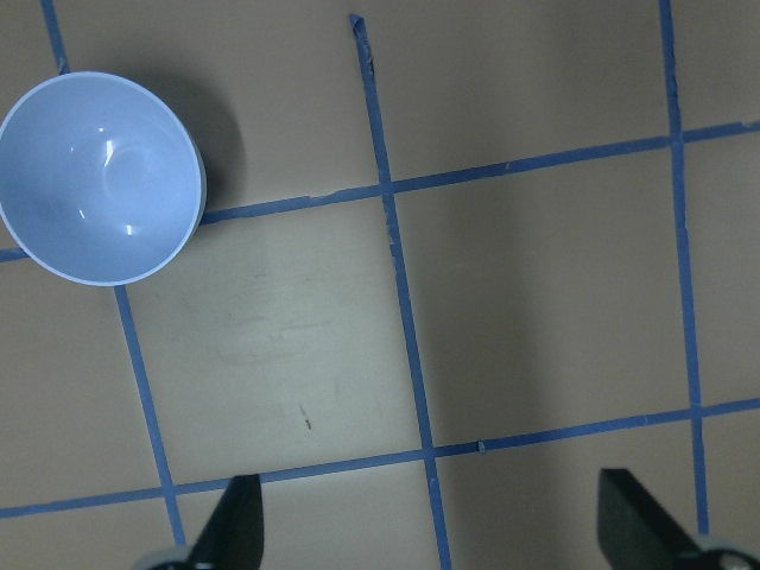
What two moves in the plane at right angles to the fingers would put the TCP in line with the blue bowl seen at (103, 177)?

0.242 meters left and 0.113 meters up.

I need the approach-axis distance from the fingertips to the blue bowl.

Roughly 0.300 meters.

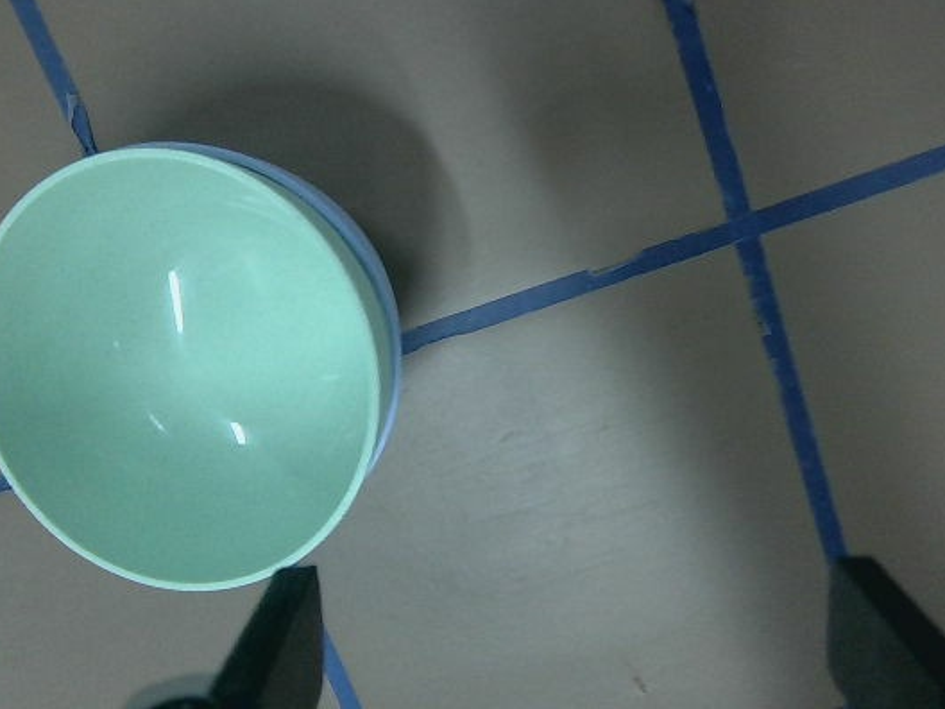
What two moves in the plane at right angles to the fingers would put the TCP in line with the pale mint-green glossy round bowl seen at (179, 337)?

0.161 meters left and 0.008 meters up.

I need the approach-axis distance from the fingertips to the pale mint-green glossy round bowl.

Roughly 0.217 meters.

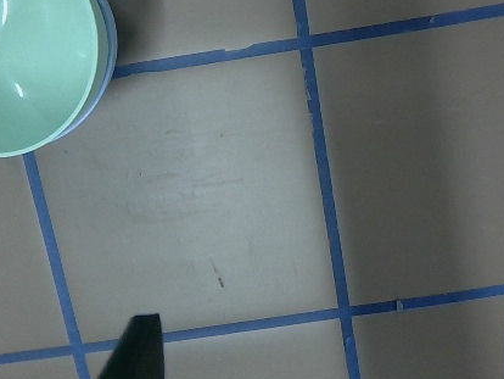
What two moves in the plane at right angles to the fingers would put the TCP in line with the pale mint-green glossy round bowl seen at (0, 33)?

0.237 meters left and 0.094 meters up.

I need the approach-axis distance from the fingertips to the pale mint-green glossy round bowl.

Roughly 0.288 meters.

